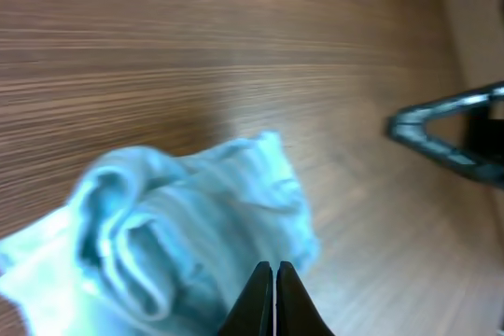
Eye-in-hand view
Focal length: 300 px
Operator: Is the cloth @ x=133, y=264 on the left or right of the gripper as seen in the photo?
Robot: left
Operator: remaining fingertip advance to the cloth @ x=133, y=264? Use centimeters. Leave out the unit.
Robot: 2.5
